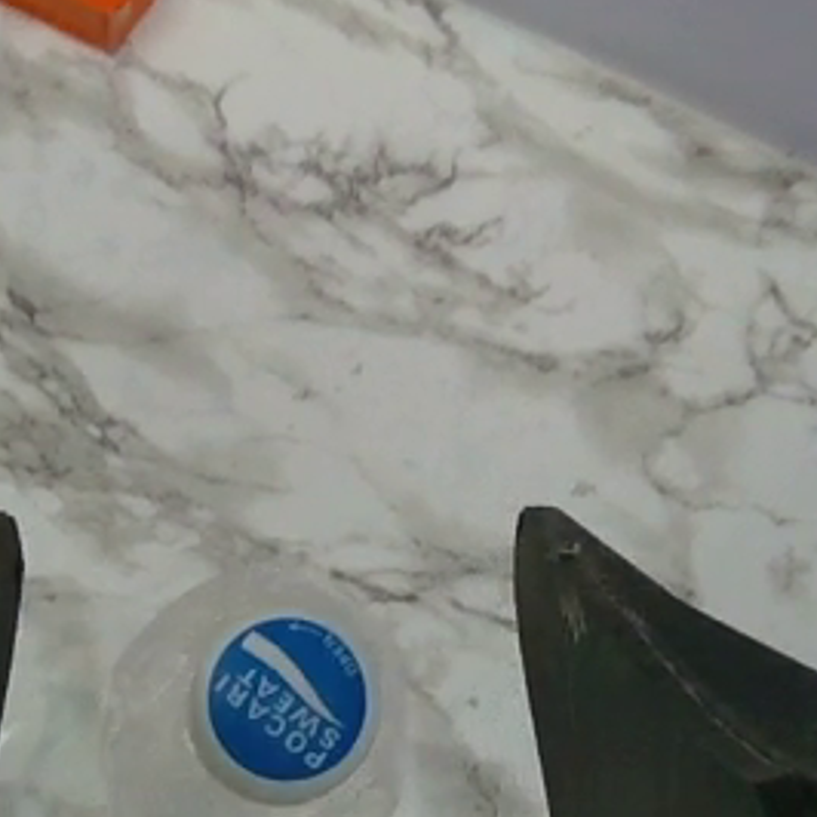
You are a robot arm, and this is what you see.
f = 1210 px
Input: open gripper how much for the blue cap? No need to be exact.
Output: 0.03 metres
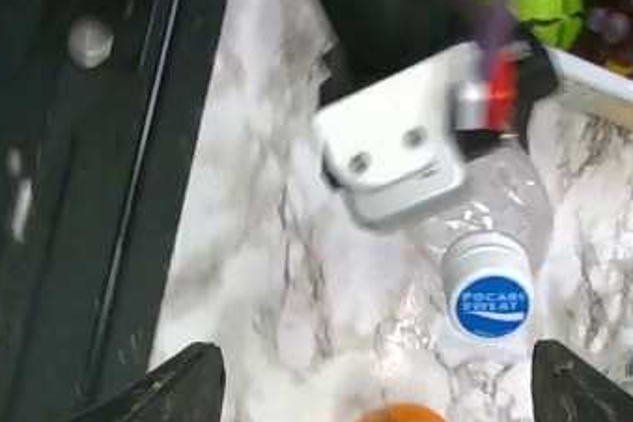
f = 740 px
Input: open gripper how much for the small blue-topped white plastic cap? No need to be exact.
Output: 0.03 metres
